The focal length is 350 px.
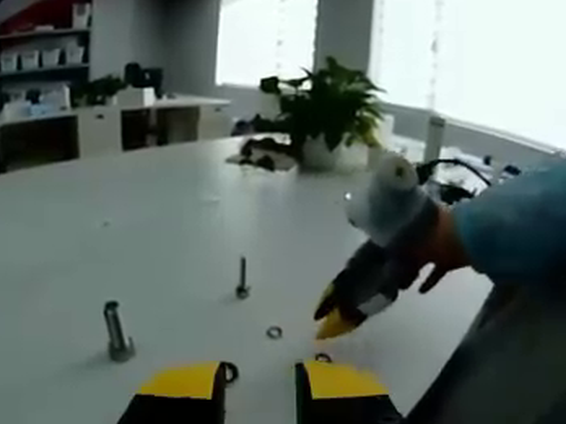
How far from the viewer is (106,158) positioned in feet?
3.453

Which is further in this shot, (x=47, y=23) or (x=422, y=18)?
(x=47, y=23)

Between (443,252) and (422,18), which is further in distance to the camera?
(422,18)

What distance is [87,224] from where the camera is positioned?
1.944 feet

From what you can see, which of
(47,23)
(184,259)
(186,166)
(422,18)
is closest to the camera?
(184,259)

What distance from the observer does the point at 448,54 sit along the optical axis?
7.071 ft

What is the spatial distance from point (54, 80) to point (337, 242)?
525.0 cm

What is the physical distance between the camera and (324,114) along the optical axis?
3.377 feet

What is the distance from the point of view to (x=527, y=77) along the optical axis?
1.754 m

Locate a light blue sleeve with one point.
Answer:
(558, 213)

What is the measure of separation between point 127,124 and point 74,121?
1099mm

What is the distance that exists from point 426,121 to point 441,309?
2287mm

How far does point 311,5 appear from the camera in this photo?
2999mm

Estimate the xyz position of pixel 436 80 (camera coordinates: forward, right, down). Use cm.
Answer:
(228.2, 116.9, -97.8)

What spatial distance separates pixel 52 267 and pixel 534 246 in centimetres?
61.7

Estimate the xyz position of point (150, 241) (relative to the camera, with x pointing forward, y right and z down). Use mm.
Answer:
(566, -228, 51)

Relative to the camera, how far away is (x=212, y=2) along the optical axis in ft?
13.407

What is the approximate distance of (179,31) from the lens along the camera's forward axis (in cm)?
478.8
